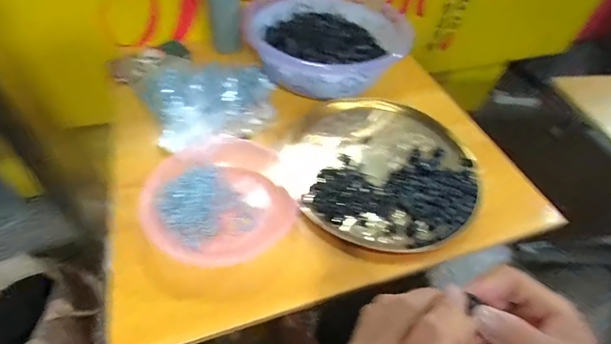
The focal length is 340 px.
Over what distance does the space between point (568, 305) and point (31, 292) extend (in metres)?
0.938

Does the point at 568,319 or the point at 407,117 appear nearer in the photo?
the point at 568,319

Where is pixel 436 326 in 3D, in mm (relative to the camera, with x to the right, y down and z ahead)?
(72, 85, 185)

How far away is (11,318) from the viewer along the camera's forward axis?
69.2cm

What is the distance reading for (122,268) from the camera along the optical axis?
15.41 inches

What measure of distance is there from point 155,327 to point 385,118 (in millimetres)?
452

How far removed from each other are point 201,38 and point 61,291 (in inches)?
22.81

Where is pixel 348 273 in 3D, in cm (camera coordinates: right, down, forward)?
(5.4, 12.9, 42.4)

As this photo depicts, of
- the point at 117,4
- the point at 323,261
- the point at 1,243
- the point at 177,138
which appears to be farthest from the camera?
the point at 1,243

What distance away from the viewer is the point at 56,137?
72.9 centimetres

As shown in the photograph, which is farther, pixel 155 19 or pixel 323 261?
pixel 155 19

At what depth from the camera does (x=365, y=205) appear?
1.529 feet

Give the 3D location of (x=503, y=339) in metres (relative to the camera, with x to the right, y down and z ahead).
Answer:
(0.122, 0.103, 0.207)

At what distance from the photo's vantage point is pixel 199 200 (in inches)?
17.46

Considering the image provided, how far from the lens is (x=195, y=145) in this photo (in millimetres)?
494

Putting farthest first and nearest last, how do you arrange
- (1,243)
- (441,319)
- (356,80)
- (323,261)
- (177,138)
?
(1,243)
(356,80)
(177,138)
(323,261)
(441,319)

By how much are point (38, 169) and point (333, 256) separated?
0.714 m

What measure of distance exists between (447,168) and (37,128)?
2.686 feet

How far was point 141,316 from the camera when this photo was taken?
367 mm

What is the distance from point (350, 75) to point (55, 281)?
2.277 ft

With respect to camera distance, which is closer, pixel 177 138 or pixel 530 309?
pixel 530 309

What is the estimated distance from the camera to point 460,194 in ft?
1.577

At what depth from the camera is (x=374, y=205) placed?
0.469m
